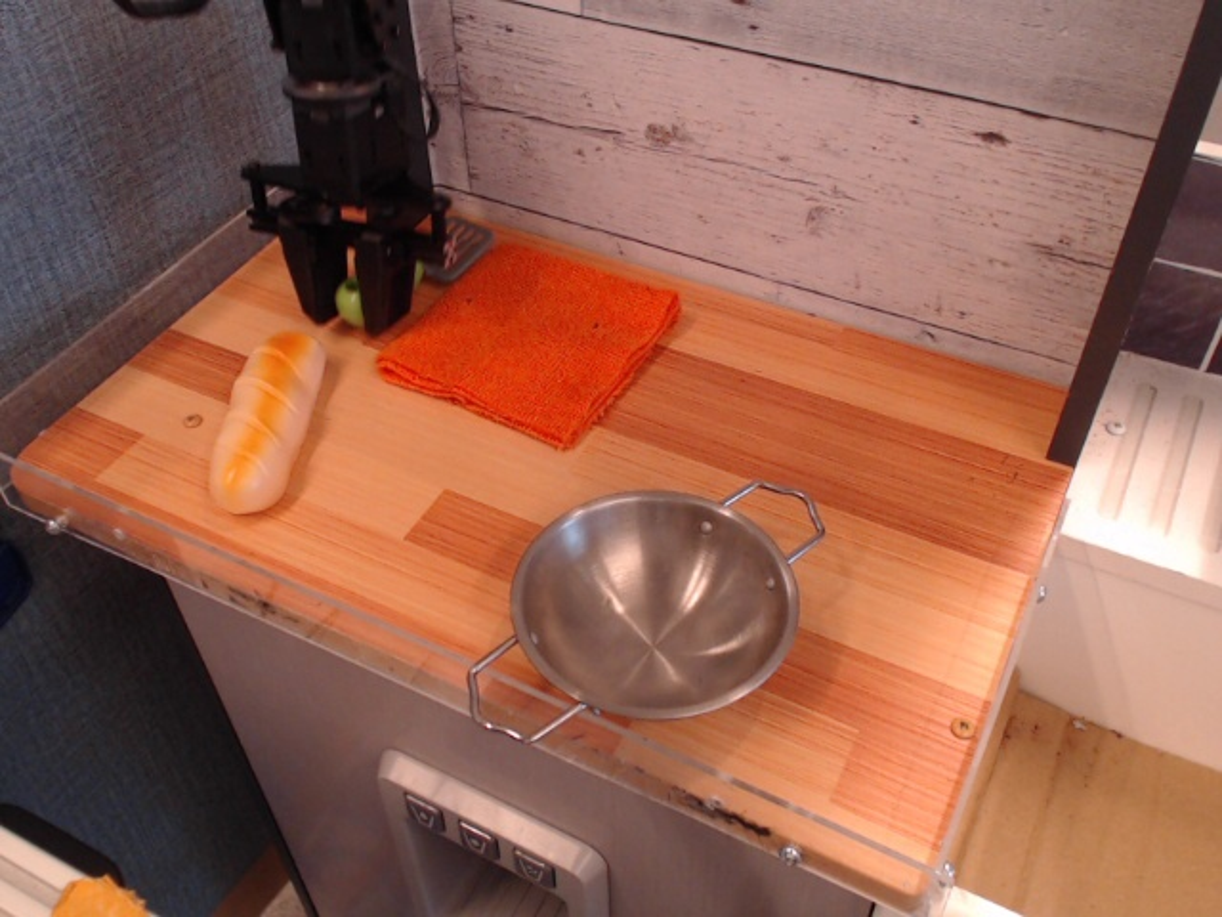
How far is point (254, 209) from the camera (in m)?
0.523
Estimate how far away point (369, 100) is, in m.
0.481
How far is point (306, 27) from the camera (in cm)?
45.4
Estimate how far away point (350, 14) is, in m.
0.452
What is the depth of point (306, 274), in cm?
51.9
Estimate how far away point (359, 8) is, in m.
0.463
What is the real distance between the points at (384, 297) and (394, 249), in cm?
2.2
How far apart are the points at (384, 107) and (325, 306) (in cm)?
9.8
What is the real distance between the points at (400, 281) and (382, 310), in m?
0.022
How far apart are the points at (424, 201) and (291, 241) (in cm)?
6.8
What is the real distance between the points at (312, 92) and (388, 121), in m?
0.044
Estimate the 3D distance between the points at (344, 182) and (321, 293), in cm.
6.4
